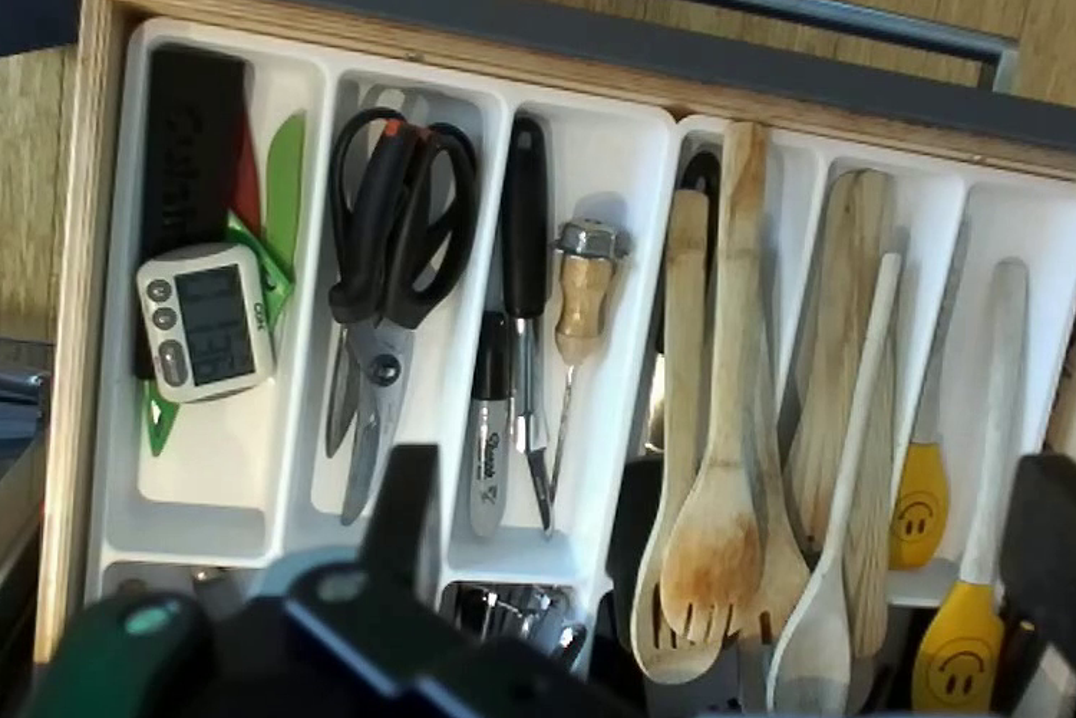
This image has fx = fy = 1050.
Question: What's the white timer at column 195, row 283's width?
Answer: Approximately 6.2 cm.

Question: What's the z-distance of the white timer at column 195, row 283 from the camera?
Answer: Approximately 55.2 cm.

